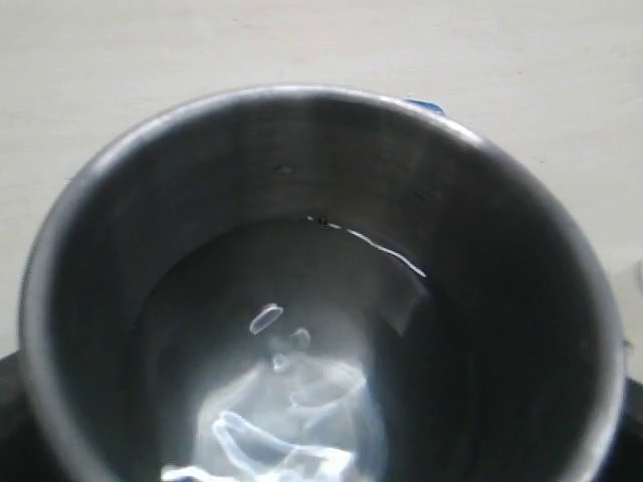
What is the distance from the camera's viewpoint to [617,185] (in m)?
0.287

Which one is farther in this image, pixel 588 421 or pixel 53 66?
pixel 53 66

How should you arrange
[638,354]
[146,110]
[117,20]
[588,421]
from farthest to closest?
[117,20], [146,110], [638,354], [588,421]

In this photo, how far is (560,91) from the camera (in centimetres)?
34.8

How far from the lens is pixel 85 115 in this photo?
27.1 cm

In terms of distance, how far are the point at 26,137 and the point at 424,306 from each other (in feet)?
0.753

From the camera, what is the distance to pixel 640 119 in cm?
33.6

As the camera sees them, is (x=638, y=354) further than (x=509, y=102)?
No

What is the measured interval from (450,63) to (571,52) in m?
0.107

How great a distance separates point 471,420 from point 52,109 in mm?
266

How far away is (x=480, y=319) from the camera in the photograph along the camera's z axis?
3.95 inches

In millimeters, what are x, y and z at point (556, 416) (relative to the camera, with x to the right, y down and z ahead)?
(33, 28, 70)

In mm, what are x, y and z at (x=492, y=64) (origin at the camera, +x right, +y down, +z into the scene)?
(125, -111, 360)

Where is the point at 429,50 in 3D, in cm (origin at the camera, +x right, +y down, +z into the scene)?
(8.0, -12.3, 36.3)

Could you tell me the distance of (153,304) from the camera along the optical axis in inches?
4.12

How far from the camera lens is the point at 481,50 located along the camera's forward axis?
1.224ft

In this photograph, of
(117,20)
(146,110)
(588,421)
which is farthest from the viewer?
(117,20)

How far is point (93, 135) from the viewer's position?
26.1cm

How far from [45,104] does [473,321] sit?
0.262 meters

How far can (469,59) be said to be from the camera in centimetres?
36.2

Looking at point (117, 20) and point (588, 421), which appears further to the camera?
point (117, 20)

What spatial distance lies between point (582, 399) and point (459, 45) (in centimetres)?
34.6
